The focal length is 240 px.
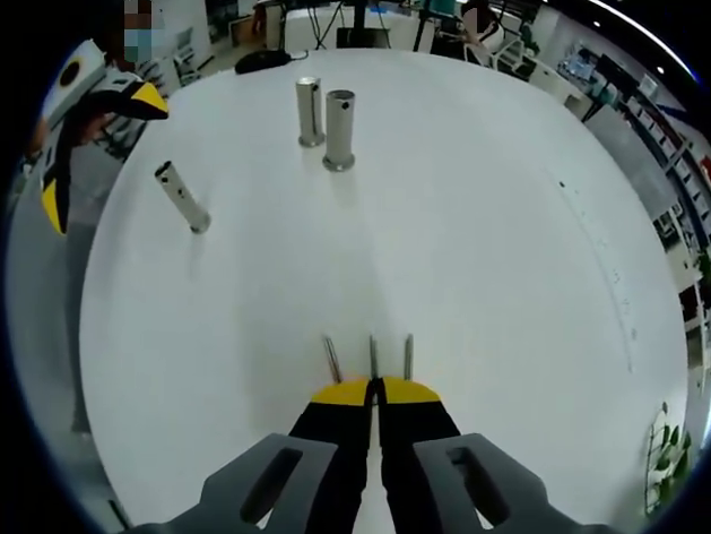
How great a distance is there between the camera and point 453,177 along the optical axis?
0.624 ft

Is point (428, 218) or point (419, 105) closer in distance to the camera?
point (428, 218)

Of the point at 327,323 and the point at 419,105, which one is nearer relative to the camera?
the point at 327,323

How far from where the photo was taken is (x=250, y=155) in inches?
7.53

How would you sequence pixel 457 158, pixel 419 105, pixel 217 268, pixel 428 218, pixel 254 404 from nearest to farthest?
pixel 254 404 → pixel 217 268 → pixel 428 218 → pixel 457 158 → pixel 419 105

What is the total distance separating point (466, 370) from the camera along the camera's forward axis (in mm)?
124

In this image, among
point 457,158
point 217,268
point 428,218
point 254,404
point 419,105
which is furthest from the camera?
point 419,105

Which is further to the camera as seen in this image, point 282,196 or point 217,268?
point 282,196

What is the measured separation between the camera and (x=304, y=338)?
0.129 meters

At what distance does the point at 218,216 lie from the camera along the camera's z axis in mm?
161

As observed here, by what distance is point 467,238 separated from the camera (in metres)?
0.163

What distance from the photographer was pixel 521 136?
9.89 inches

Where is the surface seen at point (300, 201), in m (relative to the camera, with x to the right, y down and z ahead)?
(-0.041, -0.048, 0.169)

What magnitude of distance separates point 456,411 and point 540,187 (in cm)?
25.1

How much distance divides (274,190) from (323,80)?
0.770 feet

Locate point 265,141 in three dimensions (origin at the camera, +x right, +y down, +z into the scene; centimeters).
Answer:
(-9.0, -12.2, 20.0)

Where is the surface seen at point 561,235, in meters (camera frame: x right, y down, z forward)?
(0.207, -0.033, 0.175)

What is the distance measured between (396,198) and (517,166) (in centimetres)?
17.1

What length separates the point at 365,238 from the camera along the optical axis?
0.158m

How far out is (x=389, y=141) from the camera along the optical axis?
0.673 feet

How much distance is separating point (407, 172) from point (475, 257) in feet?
0.294

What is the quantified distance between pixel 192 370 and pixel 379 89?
1.194ft

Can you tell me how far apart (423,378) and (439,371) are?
0.011 meters
